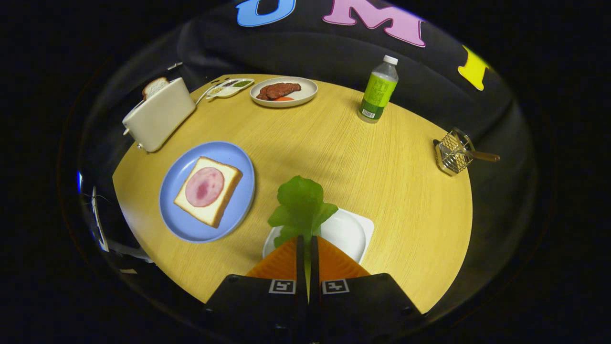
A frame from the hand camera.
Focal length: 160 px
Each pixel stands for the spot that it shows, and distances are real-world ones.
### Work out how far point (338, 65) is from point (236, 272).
About 28.0 in, straight-line.

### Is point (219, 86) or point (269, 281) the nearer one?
The closer one is point (269, 281).

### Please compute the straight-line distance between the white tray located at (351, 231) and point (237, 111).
17.0 in or so.

